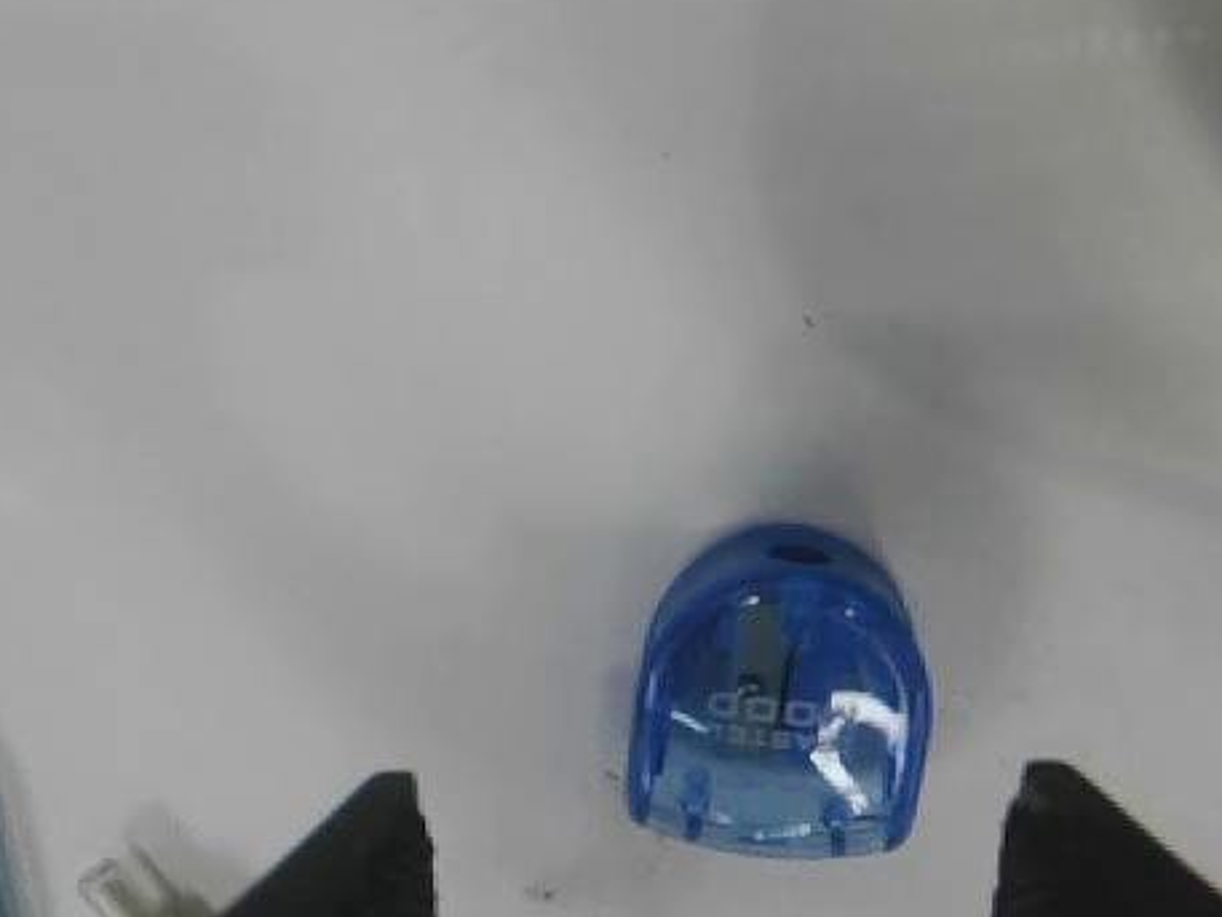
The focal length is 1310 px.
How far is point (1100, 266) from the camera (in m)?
0.158
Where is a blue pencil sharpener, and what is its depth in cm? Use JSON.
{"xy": [784, 685], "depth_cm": 15.7}
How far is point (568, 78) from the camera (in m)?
0.153
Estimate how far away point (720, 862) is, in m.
0.183
